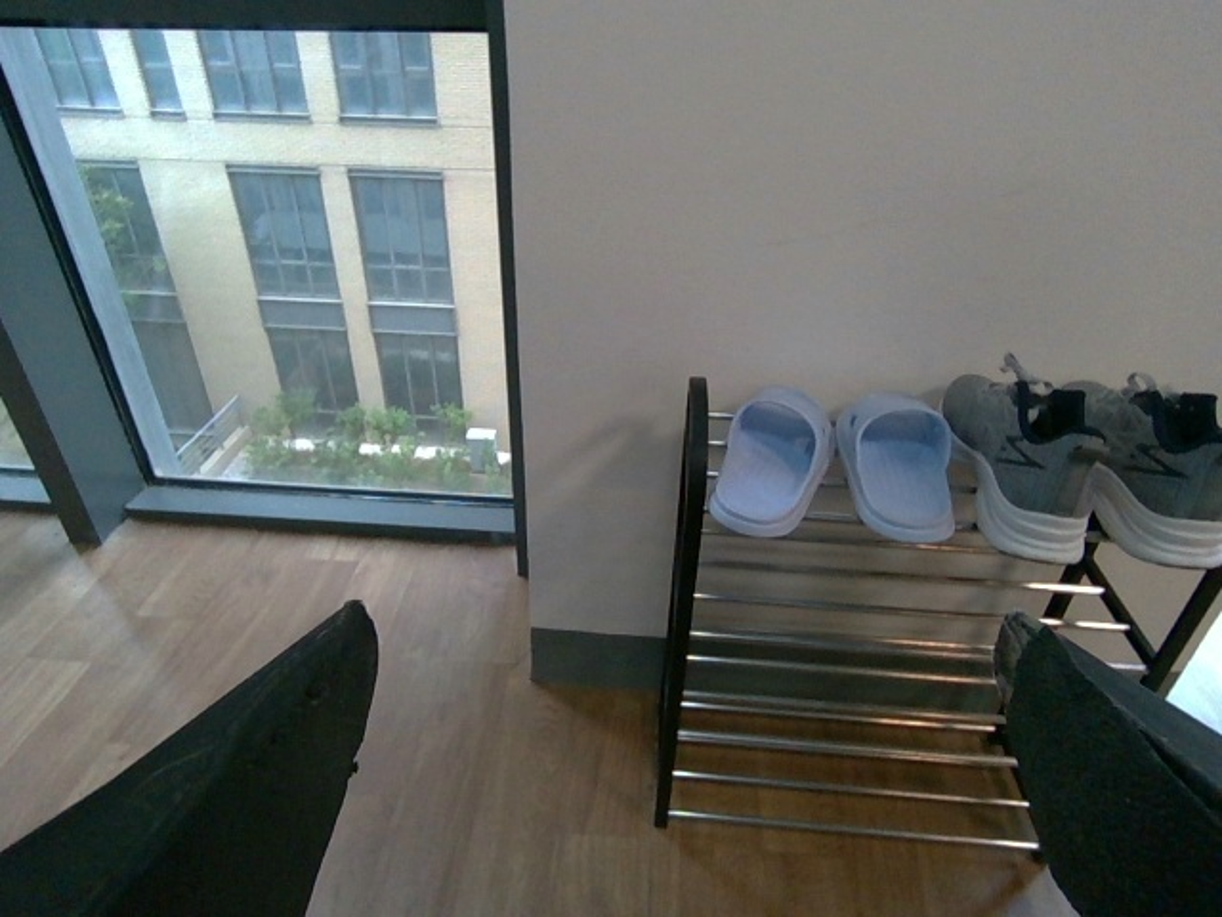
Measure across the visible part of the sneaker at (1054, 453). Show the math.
Actual size ≈ 9.8 cm
Endpoints: (979, 478), (1102, 438)
Size in the image = √((1102 − 979)² + (478 − 438)²) = 129 px
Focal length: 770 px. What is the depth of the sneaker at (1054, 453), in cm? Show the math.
Distance from the camera = focal length × actual size ÷ size in the image = 770 × 9.8 ÷ 129 = 58.5 cm
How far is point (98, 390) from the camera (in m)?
1.410
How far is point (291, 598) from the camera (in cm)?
124.6
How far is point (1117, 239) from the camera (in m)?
0.664
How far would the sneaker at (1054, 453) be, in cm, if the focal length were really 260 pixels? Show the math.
Distance from the camera = focal length × actual size ÷ size in the image = 260 × 9.8 ÷ 129 = 19.8 cm
